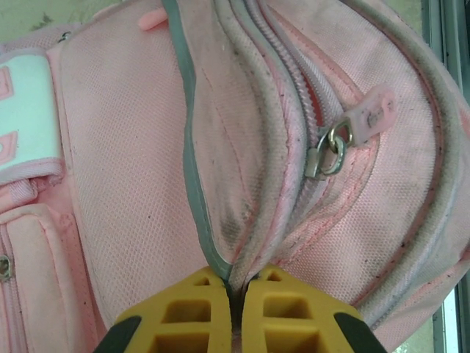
**Question:** does the gripper need to shift right to line up with the pink backpack at [292, 134]
Write 1 for yes and 0 for no.
**Answer:** 1

**Question:** how far up or down should you move the gripper, in its own frame, to line up on the pink backpack at [292, 134] (cm)? Round it. Positive means up.
**Answer:** 5

**Question:** Distance from the jaw tips to the pink backpack at [292, 134] along the approach axis (cm)? Round it.
**Answer:** 1

